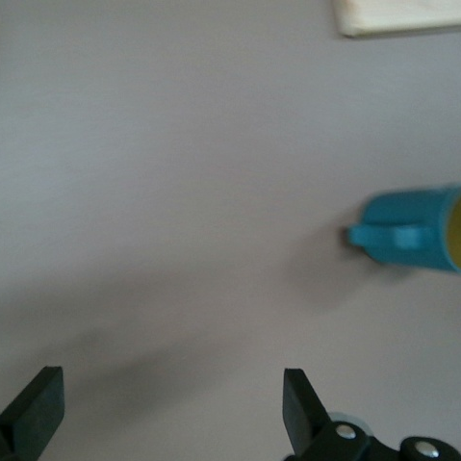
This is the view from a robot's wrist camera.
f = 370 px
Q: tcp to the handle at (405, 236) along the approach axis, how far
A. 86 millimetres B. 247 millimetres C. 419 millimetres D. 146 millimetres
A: D
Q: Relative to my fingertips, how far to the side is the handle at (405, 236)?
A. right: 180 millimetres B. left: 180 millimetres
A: A
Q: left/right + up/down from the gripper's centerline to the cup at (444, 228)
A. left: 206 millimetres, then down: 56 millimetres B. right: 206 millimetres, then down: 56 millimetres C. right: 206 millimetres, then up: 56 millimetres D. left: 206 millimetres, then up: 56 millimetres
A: C
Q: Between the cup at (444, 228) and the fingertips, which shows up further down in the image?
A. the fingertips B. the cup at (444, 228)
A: A
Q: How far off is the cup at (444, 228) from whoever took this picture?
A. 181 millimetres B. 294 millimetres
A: B
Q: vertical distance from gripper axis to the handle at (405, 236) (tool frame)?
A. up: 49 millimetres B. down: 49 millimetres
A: A
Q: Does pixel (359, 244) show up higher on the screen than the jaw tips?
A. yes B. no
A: A
